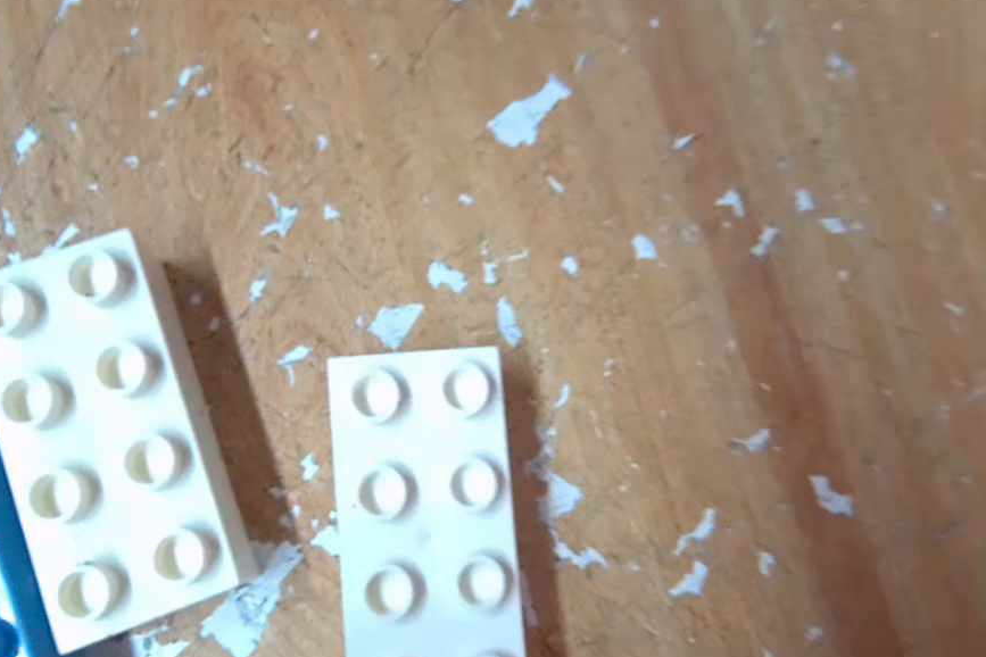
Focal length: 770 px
I'd like the real length of the white lego brick seen at [97, 406], please.
1. 3.2 cm 2. 6.5 cm
=> 2. 6.5 cm
